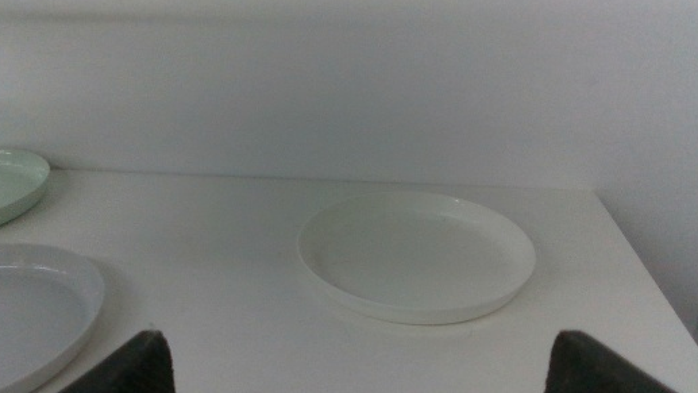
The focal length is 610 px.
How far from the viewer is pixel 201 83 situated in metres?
0.615

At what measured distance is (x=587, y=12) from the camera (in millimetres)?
566

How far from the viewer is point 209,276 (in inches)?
18.62

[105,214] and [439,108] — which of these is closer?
[105,214]

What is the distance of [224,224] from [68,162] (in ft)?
0.772

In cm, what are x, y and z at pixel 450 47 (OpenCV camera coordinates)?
(9.5, -14.0, 58.5)

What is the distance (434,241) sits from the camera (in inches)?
20.75

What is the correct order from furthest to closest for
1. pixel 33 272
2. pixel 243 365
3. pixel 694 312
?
pixel 694 312
pixel 33 272
pixel 243 365

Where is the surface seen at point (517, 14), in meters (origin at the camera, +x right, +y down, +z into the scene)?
(0.153, -0.166, 0.569)

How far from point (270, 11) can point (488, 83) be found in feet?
0.716

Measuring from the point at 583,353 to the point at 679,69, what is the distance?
56.4 centimetres

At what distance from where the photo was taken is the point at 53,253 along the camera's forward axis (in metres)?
0.469

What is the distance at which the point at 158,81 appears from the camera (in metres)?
0.617

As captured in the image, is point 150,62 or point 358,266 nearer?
point 358,266

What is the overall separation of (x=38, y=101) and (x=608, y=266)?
0.573m

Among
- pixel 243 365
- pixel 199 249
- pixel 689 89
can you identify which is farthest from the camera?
pixel 689 89

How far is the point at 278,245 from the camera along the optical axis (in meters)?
0.523

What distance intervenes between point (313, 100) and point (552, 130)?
239 mm

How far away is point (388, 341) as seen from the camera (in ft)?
1.349

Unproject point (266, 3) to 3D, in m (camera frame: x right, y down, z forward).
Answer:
(-0.077, -0.180, 0.575)

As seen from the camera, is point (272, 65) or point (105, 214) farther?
point (272, 65)

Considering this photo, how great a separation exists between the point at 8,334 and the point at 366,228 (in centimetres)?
28.5

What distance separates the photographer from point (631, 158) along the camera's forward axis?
2.040 ft
